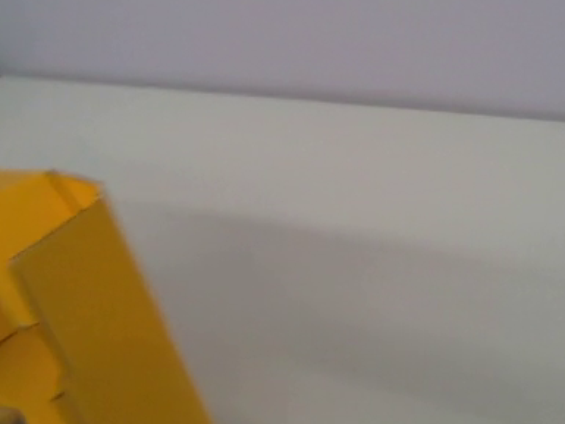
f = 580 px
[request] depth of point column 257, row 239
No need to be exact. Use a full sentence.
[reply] The camera is separated from point column 257, row 239 by 19in.
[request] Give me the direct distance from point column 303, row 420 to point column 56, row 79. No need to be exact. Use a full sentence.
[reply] Measured point to point, point column 303, row 420 and point column 56, row 79 are 25in apart.
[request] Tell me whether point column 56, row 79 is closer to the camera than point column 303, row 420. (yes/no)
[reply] no
